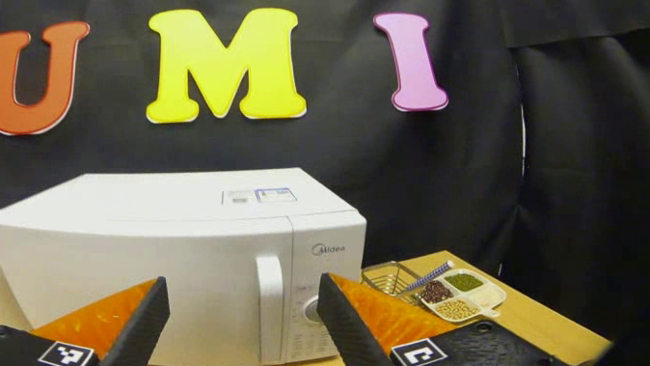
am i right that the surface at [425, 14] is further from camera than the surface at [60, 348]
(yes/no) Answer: yes
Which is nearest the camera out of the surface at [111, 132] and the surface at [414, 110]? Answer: surface at [111, 132]
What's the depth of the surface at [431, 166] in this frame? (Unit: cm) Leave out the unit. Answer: 77.7
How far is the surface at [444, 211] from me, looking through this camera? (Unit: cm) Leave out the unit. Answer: 81.4
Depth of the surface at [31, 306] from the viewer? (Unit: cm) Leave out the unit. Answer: 19.6
